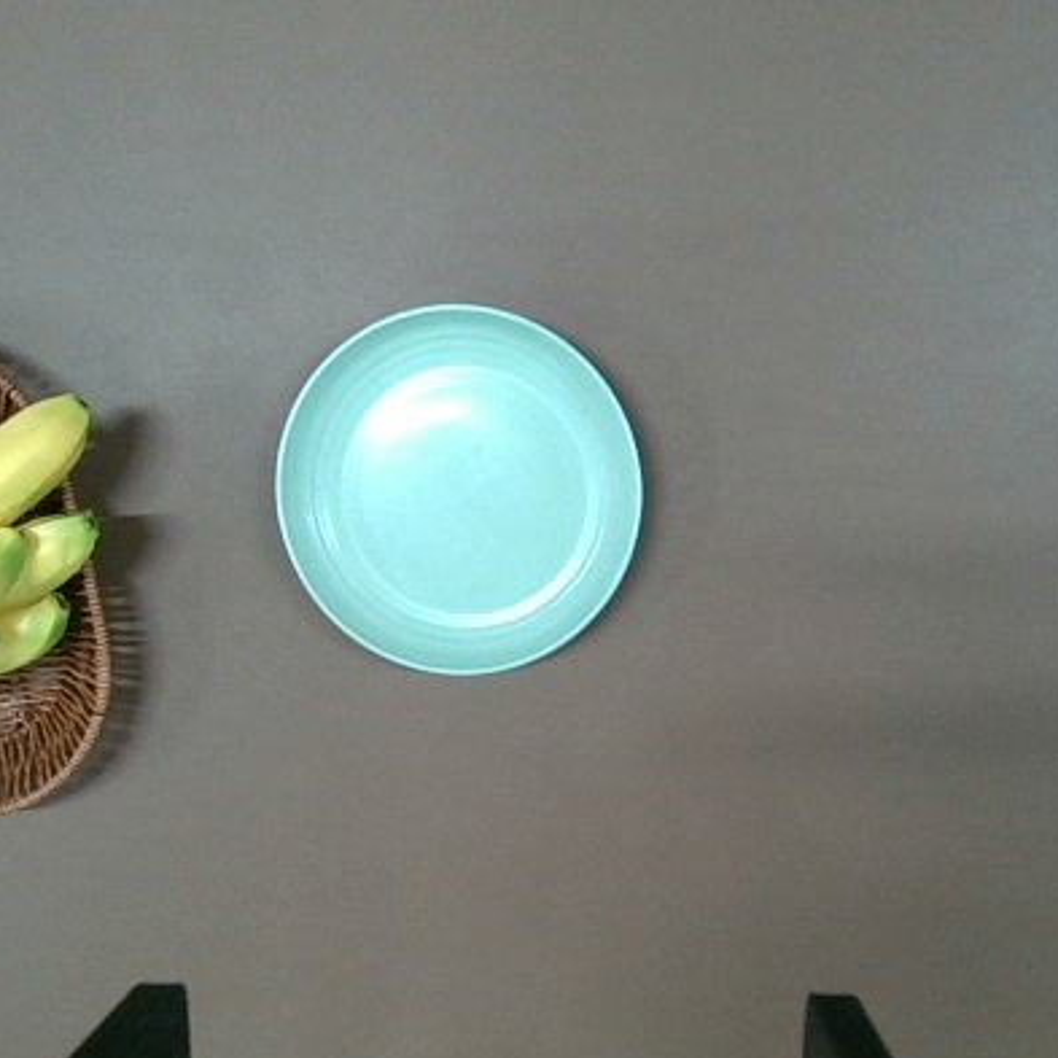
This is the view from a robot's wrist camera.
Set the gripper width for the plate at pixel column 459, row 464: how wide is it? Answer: 20 cm
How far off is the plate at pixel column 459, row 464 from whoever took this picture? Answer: I'd say 58 cm.
